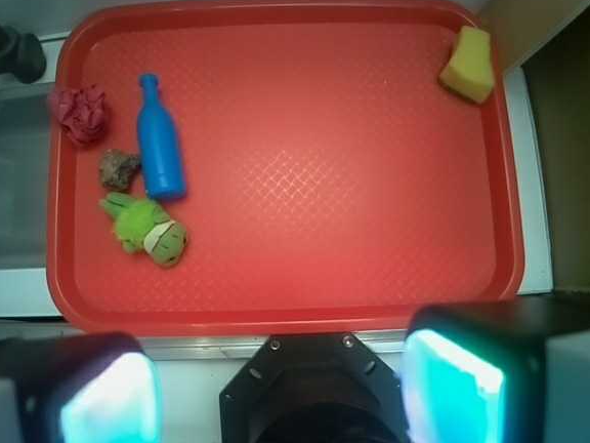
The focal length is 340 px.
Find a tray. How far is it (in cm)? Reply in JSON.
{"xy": [311, 168], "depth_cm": 30.2}
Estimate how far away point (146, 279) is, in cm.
29.2
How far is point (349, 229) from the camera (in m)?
0.298
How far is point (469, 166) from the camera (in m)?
0.305
